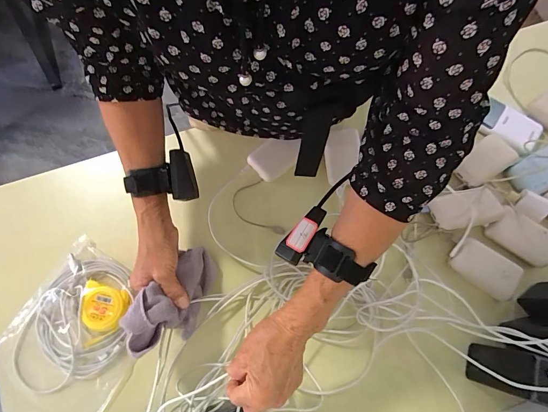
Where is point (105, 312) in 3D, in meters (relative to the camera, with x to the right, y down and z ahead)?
(-0.253, 0.160, 0.481)

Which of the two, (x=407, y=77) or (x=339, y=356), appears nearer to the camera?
(x=407, y=77)

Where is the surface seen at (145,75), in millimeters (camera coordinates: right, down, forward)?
(-163, -164, 415)

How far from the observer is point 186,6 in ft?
0.784

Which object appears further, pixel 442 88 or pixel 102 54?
pixel 102 54

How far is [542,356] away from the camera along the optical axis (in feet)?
1.336

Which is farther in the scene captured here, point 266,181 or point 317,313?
point 266,181

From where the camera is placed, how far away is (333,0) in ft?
0.754

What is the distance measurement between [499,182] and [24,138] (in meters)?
1.665

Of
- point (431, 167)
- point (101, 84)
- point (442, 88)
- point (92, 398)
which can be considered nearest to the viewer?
point (442, 88)

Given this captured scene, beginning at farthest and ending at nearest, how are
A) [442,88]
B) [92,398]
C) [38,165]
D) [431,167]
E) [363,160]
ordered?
[38,165]
[92,398]
[363,160]
[431,167]
[442,88]

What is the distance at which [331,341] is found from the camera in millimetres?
522

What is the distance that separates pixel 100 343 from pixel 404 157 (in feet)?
1.626

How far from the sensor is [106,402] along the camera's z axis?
0.474 meters

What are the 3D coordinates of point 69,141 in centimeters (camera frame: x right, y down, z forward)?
(-87.0, -27.4, 137.8)

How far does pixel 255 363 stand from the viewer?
1.105 ft

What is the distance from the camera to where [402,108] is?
301 mm

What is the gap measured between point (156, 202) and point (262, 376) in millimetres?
255

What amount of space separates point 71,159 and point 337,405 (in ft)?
4.488

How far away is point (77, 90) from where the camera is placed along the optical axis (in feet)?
4.786

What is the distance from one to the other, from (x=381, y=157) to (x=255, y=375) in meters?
0.249

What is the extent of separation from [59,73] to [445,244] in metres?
1.690

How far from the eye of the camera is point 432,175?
1.000 feet
